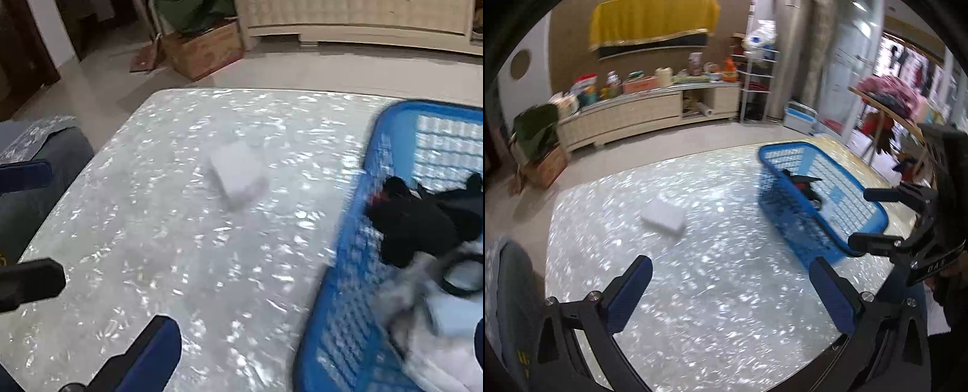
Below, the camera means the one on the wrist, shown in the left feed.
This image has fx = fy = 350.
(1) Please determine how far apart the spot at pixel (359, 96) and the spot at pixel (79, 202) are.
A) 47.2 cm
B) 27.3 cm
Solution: A) 47.2 cm
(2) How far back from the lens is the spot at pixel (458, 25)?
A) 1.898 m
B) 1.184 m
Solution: B) 1.184 m
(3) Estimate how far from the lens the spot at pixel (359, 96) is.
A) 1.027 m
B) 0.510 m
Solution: B) 0.510 m
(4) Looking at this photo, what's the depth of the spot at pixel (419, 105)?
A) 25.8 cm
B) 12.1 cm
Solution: A) 25.8 cm
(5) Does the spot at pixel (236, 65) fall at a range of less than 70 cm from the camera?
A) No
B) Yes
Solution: A) No
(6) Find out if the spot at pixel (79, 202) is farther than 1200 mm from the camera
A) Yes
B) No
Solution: B) No
